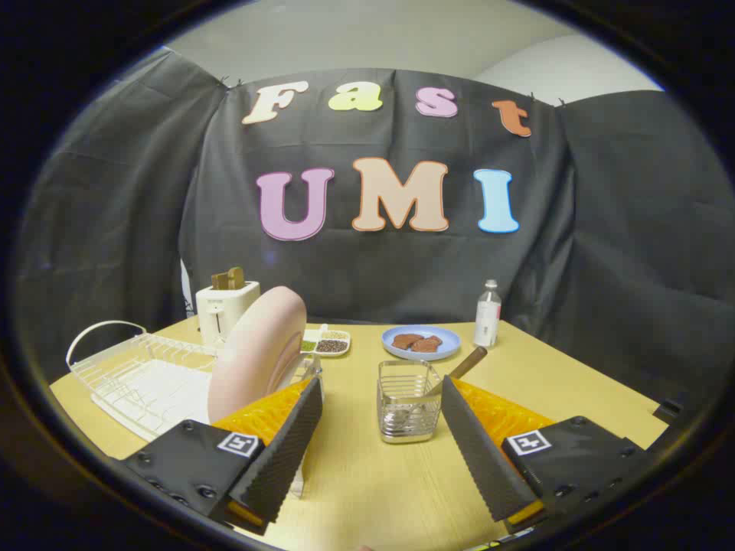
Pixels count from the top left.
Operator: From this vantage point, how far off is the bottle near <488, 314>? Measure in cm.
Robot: 57.0 cm
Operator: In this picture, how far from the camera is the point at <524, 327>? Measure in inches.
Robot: 34.8 in
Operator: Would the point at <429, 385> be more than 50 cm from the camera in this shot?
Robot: no
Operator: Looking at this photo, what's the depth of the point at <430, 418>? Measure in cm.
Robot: 23.6 cm
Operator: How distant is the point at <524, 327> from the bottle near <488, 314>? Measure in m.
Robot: 0.495 m
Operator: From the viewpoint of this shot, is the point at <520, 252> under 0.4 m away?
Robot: no
